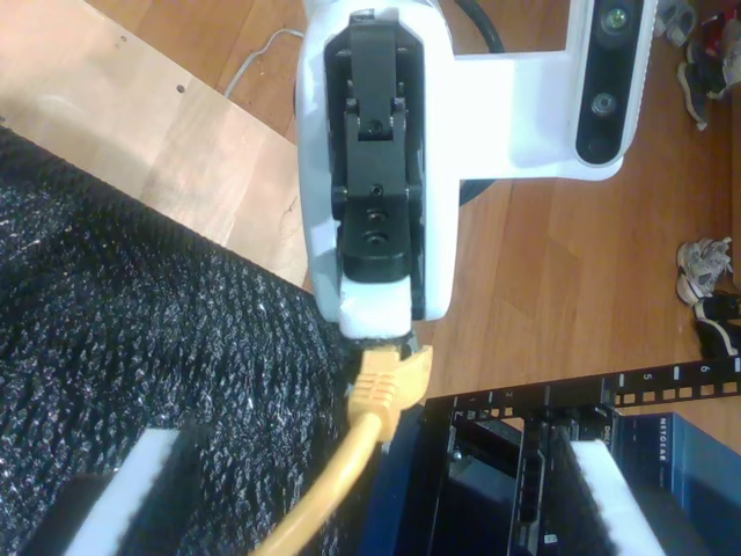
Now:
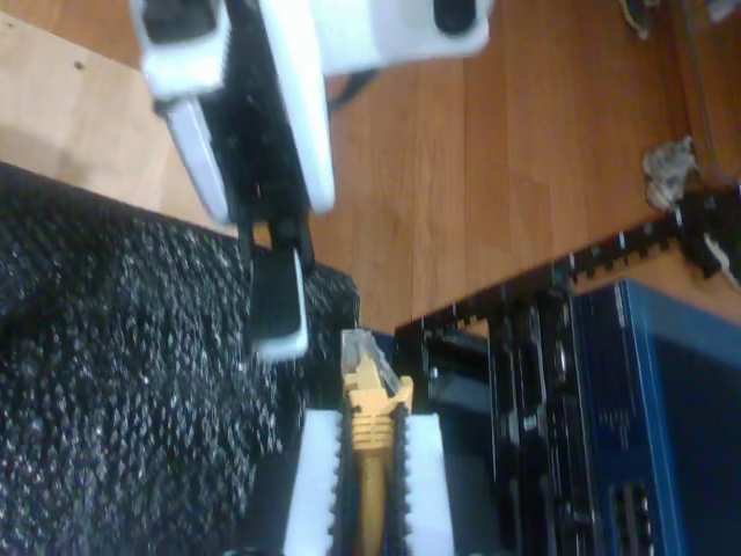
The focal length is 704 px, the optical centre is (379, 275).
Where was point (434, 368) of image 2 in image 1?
[458, 450]
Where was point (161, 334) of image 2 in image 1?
[215, 375]
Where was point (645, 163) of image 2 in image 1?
[681, 256]
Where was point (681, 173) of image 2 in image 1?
[714, 272]
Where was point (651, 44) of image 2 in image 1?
[708, 137]
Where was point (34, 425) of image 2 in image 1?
[83, 447]
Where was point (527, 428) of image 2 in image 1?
[547, 543]
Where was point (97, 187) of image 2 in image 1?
[176, 211]
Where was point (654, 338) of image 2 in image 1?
[690, 478]
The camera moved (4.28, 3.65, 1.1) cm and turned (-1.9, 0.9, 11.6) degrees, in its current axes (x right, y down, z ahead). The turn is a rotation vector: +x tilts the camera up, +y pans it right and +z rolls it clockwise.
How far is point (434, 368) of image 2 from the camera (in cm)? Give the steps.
Same point in image 1: (458, 450)
Lens distortion: small
With the camera's turn undone = (458, 450) rotated by (1.9, -0.9, -11.6) degrees = (477, 407)
Disparity in x = 477 - 434 = 43 px
Pixels from centre = 477 - 379 = 98 px
Depth = (focal length × move right - pixels from centre × move ahead) / disparity = (704 × 4.28 - 98 × 1.1) / 43 = (3013.12 - 107.8) / 43 = 2905.32 / 43 = 67.6 cm
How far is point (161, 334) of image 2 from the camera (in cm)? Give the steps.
Same point in image 1: (215, 375)
Lens distortion: small
With the camera's turn undone = (215, 375) rotated by (1.9, -0.9, -11.6) degrees = (225, 384)
Disparity in x = 225 - 161 = 64 px
Pixels from centre = 225 - 379 = -154 px
Depth = (focal length × move right - pixels from centre × move ahead) / disparity = (704 × 4.28 - (-154) × 1.1) / 64 = (3013.12 - (-169.4)) / 64 = 3182.52 / 64 = 49.7 cm
